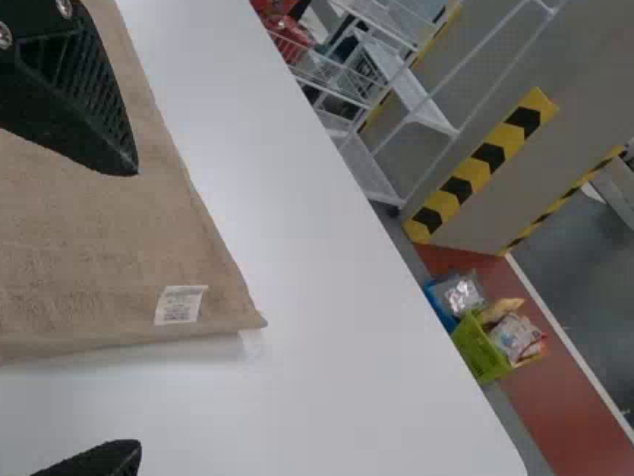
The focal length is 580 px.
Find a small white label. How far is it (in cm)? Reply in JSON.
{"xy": [180, 302], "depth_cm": 35.0}
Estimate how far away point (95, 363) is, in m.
0.291
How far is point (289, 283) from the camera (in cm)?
43.3
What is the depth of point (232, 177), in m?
0.475
